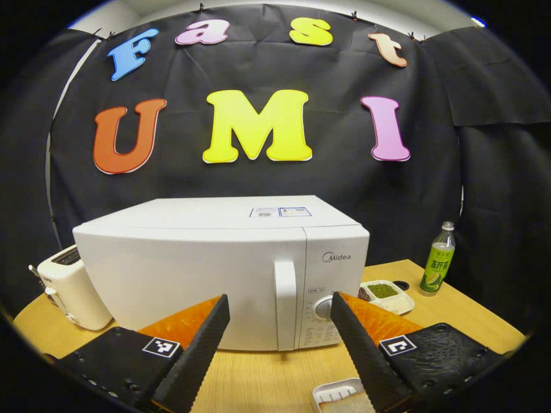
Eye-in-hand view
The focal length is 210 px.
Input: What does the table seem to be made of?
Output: Wood or a wood-look material
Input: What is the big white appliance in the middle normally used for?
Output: Heating food
Input: Does the control knob at <324, 307> lie farther from the camera than the green bottle at <437, 259>? Answer yes or no.
Output: No
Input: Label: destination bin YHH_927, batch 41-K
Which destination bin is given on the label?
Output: The destination bin is YHH_927.
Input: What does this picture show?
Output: A white microwave sits on a table between a toaster and a bottle, with colourful letters on a black curtain behind it and two gripper fingers in front.
